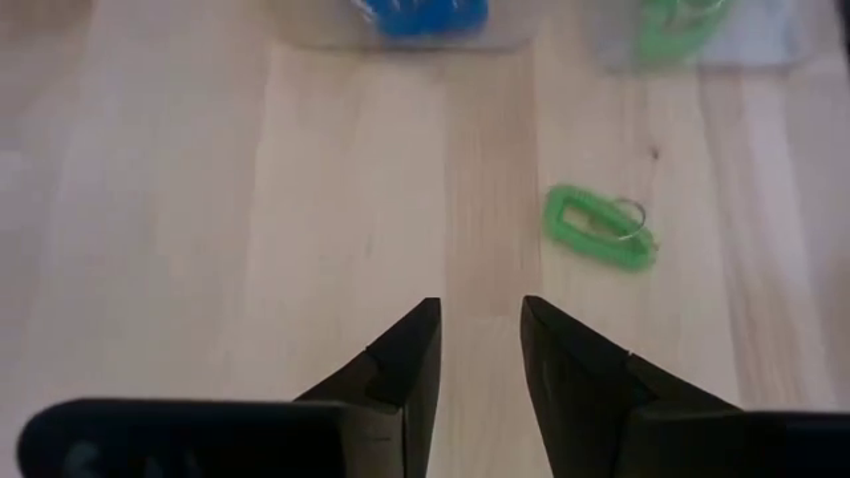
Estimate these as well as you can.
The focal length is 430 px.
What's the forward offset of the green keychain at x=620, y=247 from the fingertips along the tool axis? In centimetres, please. Around 10.3 cm.
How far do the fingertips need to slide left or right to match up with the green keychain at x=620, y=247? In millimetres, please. Right 85 mm.
